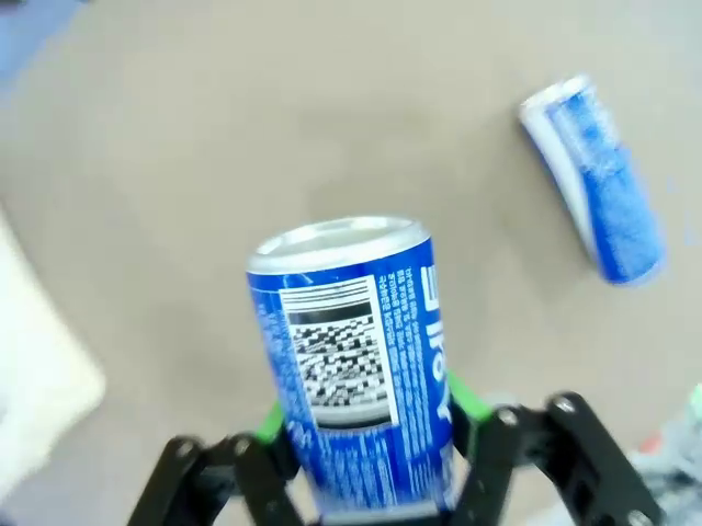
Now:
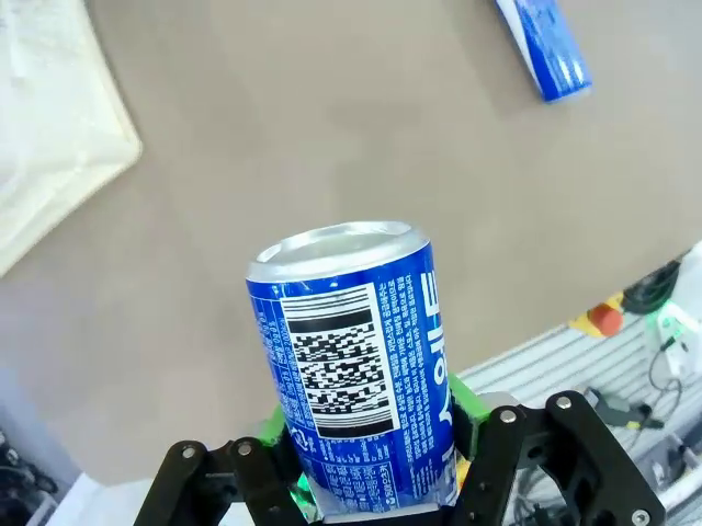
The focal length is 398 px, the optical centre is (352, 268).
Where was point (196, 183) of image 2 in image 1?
[176, 422]
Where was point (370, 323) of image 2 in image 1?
moved
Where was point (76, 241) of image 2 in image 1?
[64, 464]
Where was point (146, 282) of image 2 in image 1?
hidden
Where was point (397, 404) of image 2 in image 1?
moved
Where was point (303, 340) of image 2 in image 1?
moved
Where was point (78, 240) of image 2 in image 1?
[66, 463]
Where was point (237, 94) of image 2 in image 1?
[195, 321]
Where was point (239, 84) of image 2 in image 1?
[195, 308]
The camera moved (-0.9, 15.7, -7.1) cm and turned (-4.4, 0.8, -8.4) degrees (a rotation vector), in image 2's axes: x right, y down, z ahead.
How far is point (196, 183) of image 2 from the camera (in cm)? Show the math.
In image 1: (176, 422)
Lens distortion: too large to triangulate
Depth by eye ≈ 34.9 cm
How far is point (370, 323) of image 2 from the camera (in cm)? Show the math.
In image 1: it moved, so can't triangulate
Depth by eye ≈ 9.7 cm
